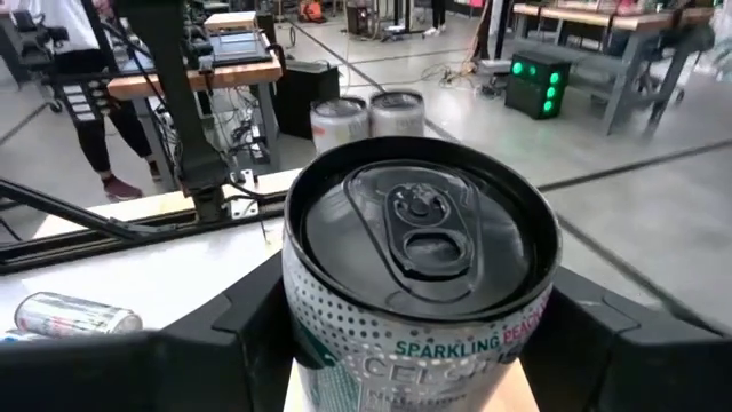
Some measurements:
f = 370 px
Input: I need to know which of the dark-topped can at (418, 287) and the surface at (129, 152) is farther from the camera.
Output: The surface at (129, 152)
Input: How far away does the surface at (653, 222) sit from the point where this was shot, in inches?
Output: 75.3 inches
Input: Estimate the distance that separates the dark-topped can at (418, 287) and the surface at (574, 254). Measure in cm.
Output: 195.6 centimeters
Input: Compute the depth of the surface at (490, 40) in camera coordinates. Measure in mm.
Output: 4289 millimeters
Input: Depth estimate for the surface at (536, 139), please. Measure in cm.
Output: 286.0 centimeters
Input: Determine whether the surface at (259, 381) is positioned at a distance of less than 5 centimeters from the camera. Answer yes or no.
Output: No
